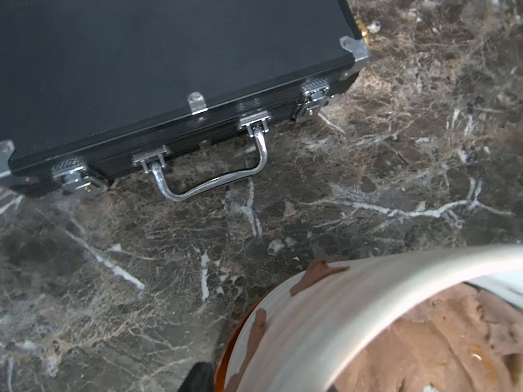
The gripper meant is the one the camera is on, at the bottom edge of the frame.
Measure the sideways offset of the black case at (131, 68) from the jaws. left by 91 mm
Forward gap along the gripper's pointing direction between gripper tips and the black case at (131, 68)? 159 mm
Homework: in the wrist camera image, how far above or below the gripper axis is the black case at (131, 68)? up by 98 mm
